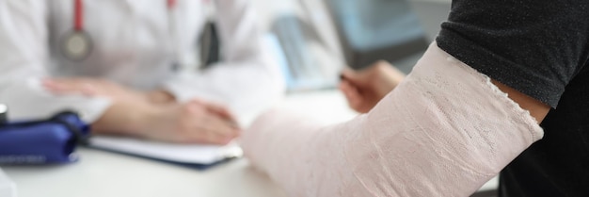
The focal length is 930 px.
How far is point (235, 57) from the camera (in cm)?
215.2
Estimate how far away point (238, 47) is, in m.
2.138
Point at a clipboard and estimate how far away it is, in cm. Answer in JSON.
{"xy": [169, 151], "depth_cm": 160.5}
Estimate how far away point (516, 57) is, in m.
1.078
